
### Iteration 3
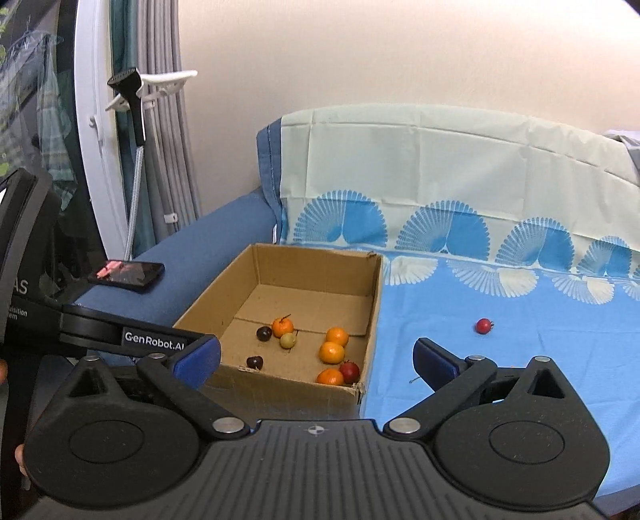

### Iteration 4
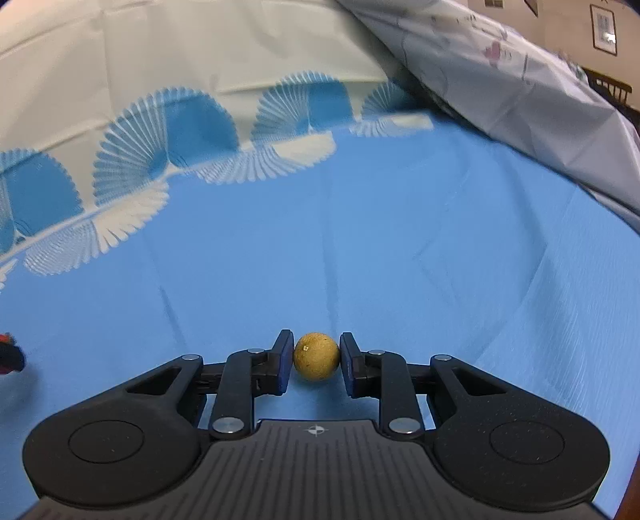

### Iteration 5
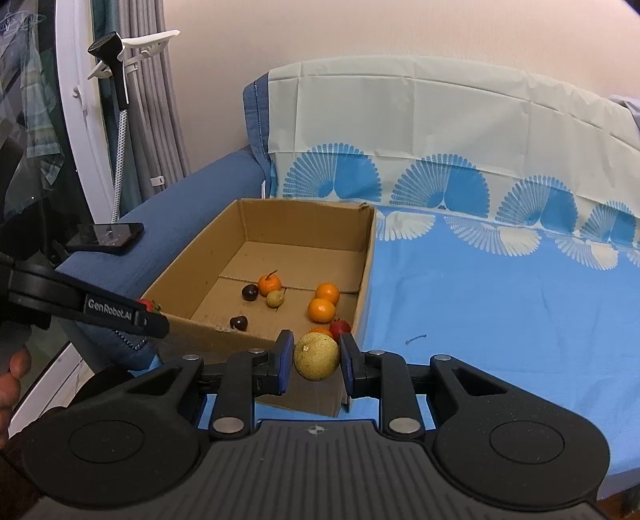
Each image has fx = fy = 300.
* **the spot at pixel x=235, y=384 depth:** 3.0 inches
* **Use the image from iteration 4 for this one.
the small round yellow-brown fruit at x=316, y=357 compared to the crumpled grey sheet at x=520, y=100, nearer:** the small round yellow-brown fruit
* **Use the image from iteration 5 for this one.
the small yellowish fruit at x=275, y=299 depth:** 18.9 inches
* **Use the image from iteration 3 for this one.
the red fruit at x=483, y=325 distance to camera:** 21.0 inches
